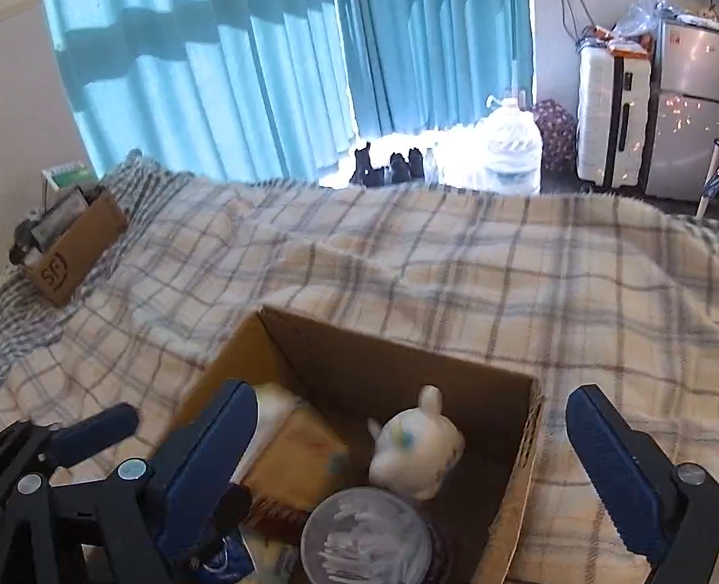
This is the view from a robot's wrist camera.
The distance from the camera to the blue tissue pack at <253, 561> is 0.221 metres.
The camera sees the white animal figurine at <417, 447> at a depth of 0.223 metres.
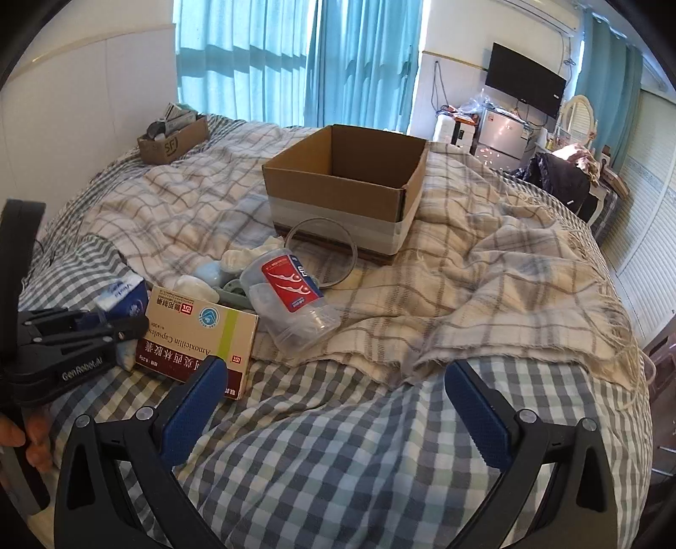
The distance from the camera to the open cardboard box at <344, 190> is 0.276 metres.
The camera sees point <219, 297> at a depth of 0.268 metres.
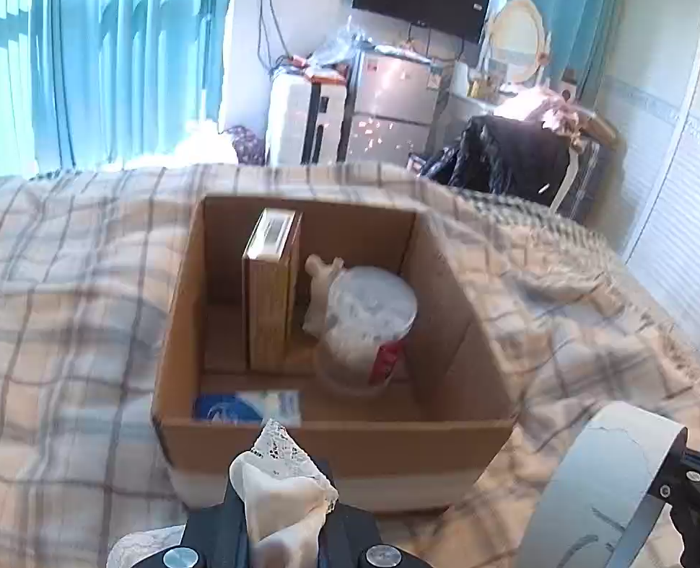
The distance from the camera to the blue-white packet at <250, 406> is 0.286 metres.
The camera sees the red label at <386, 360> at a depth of 0.302 metres.
